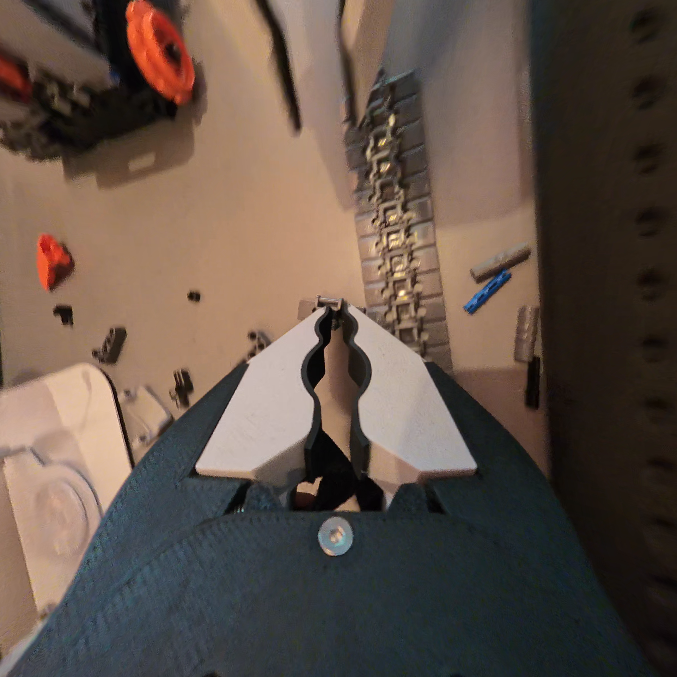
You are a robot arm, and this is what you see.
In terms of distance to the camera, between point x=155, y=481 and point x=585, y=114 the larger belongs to point x=585, y=114.
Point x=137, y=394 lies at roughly 20.7 cm from the camera.
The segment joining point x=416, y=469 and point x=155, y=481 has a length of 5.7 cm.
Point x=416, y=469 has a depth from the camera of 6.3 cm.
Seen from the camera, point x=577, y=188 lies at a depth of 10.8 cm.
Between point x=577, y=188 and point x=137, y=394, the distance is 27.5 cm.
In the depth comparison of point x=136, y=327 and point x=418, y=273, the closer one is point x=418, y=273.
